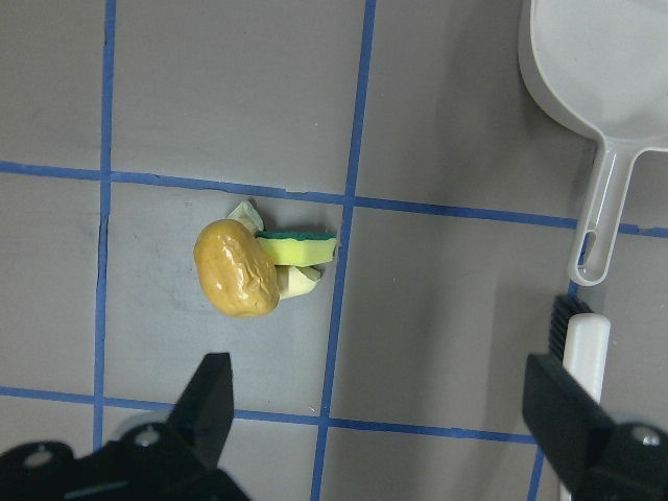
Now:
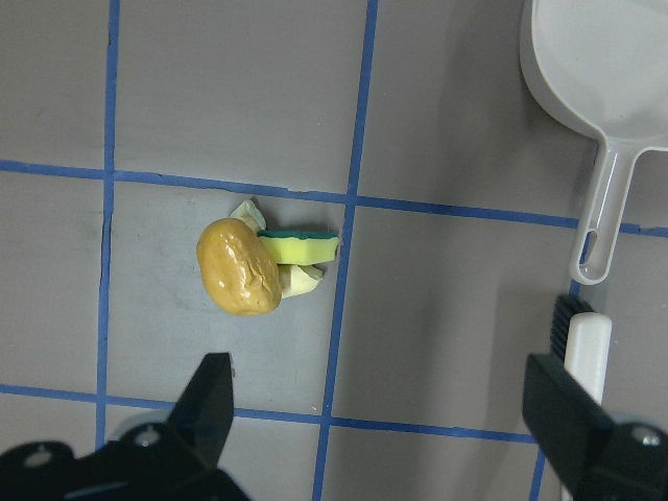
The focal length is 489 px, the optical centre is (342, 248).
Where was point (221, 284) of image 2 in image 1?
[219, 286]
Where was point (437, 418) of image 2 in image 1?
[436, 418]
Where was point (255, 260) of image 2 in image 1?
[252, 261]
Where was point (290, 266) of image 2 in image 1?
[288, 267]
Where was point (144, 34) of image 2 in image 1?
[141, 35]
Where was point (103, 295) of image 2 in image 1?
[101, 297]
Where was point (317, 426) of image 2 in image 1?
[316, 427]
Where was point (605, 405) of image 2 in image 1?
[605, 405]
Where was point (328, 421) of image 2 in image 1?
[326, 422]
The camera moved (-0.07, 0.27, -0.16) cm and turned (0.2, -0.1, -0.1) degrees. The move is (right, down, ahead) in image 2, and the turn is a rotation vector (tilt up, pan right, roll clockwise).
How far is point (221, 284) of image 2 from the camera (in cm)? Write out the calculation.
Same point in image 1: (219, 286)
Lens distortion: small
Without the rotation = (219, 286) rotated by (-0.2, 0.1, 0.1) degrees = (220, 287)
Shift in y = 287 - 284 = 3 px, too small to triangulate
Depth: about 41.3 cm
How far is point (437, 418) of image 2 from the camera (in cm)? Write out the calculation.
Same point in image 1: (436, 418)
Lens distortion: small
Without the rotation = (436, 418) rotated by (-0.2, 0.1, 0.1) degrees = (437, 420)
Shift in y = 420 - 418 = 2 px, too small to triangulate
Depth: about 52.1 cm
